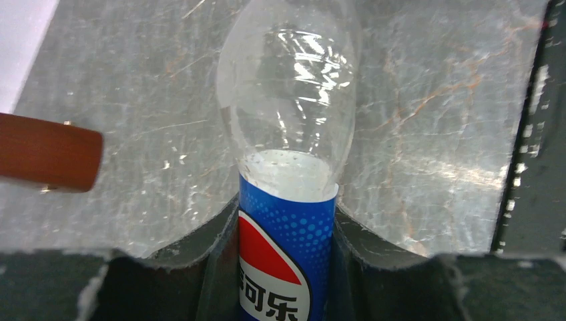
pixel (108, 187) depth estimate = 38.4 cm
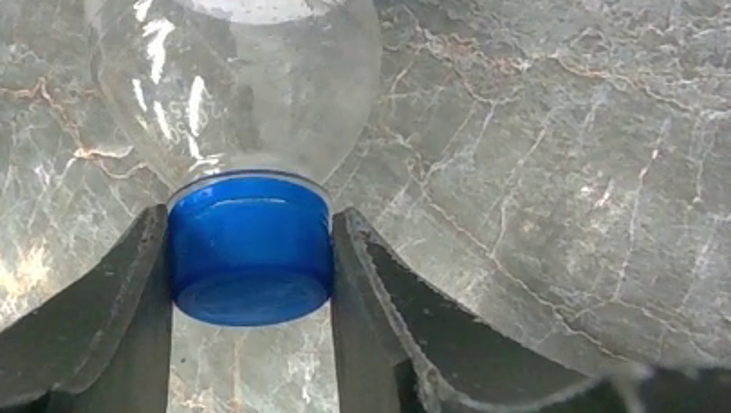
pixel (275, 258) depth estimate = 13.1 cm
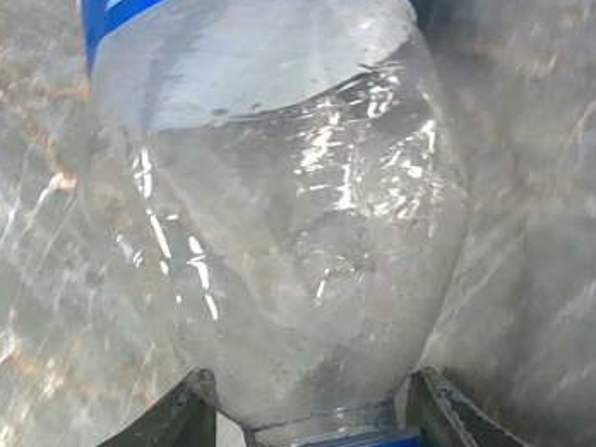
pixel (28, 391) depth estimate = 20.9 cm
